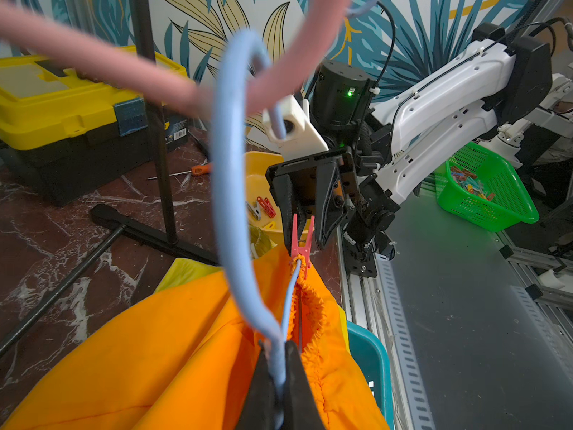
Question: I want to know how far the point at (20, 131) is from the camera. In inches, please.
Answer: Depth: 12.3 inches.

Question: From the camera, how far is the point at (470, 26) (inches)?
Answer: The camera is 22.2 inches from the point at (470, 26).

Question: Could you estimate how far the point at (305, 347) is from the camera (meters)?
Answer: Somewhere near 0.151 meters.

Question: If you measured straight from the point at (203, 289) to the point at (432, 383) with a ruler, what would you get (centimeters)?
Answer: Estimated: 41.9 centimeters.

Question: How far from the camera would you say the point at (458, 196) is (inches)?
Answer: Maybe 28.7 inches.

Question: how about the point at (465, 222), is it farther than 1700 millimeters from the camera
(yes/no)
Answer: No.

